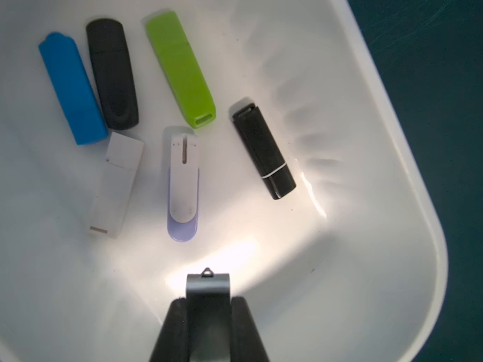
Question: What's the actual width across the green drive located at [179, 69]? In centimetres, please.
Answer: 1.9 centimetres.

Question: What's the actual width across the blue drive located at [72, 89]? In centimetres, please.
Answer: 1.8 centimetres.

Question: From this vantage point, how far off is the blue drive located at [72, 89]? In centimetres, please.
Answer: 12.3 centimetres.

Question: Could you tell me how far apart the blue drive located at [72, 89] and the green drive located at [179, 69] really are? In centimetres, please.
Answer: 5.7 centimetres.

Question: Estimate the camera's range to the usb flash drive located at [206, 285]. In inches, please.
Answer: 3.2 inches.

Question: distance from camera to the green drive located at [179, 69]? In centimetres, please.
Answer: 12.9 centimetres.

